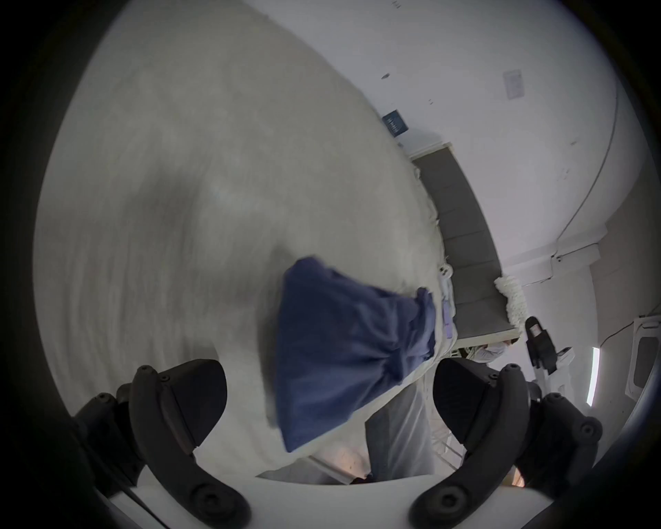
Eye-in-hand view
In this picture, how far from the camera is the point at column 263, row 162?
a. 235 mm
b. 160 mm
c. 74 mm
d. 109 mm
b.
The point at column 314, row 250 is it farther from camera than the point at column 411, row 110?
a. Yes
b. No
b.
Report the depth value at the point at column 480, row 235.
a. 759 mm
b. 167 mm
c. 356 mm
a.
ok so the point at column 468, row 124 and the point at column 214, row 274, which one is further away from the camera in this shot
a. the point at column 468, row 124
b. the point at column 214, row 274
a.
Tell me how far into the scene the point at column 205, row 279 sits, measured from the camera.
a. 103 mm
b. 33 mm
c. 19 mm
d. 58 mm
a.
